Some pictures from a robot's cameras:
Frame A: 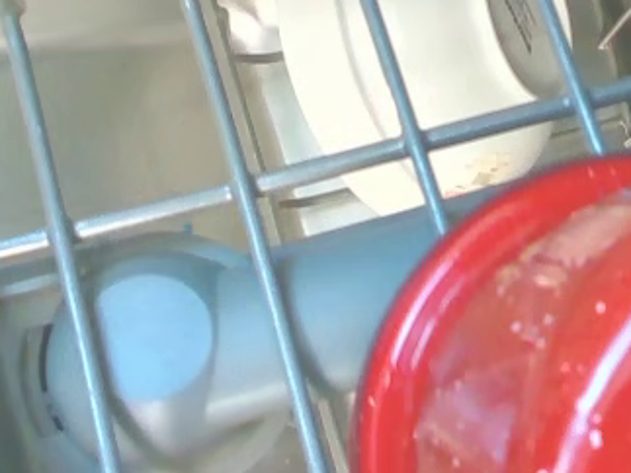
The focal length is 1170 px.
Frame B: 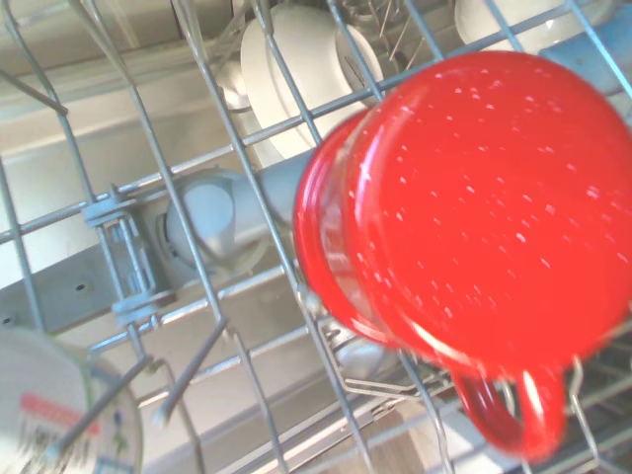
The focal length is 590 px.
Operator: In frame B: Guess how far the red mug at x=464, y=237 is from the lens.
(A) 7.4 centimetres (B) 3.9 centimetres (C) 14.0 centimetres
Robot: C
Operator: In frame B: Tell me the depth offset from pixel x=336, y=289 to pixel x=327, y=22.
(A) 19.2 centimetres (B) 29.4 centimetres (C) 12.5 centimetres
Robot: B
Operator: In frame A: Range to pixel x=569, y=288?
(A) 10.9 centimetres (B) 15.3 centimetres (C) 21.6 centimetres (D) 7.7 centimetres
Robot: A
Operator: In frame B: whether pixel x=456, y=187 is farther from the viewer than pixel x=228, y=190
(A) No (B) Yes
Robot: A
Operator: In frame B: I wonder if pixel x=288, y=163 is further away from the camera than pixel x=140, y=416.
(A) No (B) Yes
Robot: B
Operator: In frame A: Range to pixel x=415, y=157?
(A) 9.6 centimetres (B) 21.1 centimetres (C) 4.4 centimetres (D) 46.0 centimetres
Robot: B
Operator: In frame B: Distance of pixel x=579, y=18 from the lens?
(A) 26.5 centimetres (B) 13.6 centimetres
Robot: A
